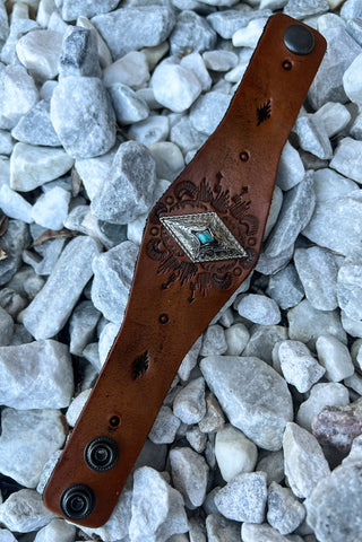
What is the longest dimension of the gray stone at (61, 289)?
About 49 mm
Before I do anything, I need to know how wide the leather cuff bracelet is.
About 40 mm
From this photo, how wide is the metal rivet at (77, 501)?
About 14 mm
So how long's the leather cuff bracelet?
About 221 mm
Report the longest visible dimension of the diamond-shaped concho at (204, 237).
About 38 mm
